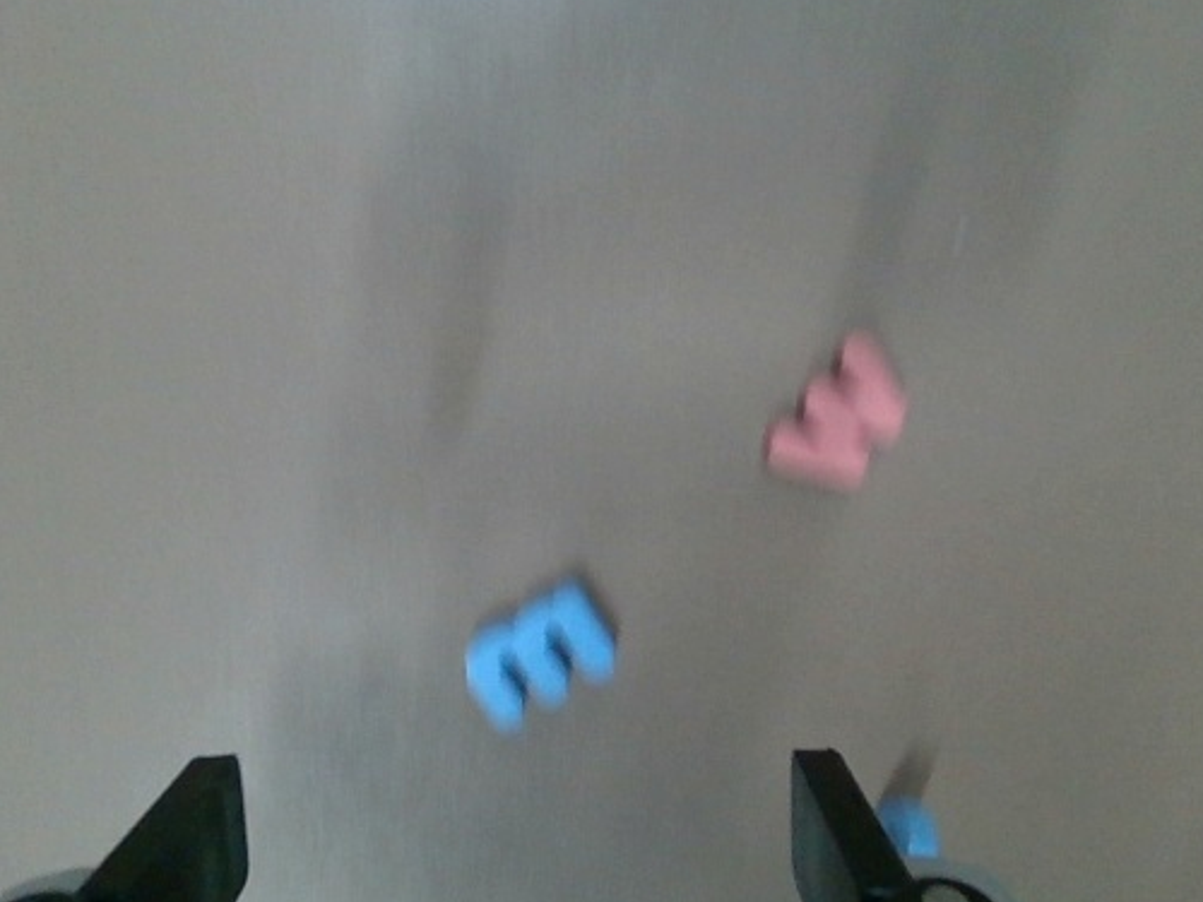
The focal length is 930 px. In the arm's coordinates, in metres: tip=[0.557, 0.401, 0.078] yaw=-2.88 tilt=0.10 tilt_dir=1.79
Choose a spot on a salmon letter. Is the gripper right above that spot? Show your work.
Salmon letter: at (840, 414)
Where the gripper would land: (536, 590)
Offset right in the picture ≈ 0.077 m
Offset up in the picture ≈ 0.047 m
Picture right, in the arm's axes = (cos(yaw), sin(yaw)) = (cos(-2.88), sin(-2.88)) = (-0.966, -0.259)
Picture up, in the arm's axes = (-sin(yaw), cos(yaw)) = (0.259, -0.966)
Move = offset right · picture right + offset up · picture up = 0.077 · (-0.966, -0.259) + 0.047 · (0.259, -0.966) = (-0.062, -0.065) m
New position = tip + move = (0.557, 0.401) + (-0.062, -0.065) = (0.495, 0.336) m
Distance to move = √((-0.062)² + (-0.065)²) = 0.090 m
Lined up (within 0.02 m)? 0.090 ≥ 0.02, so no
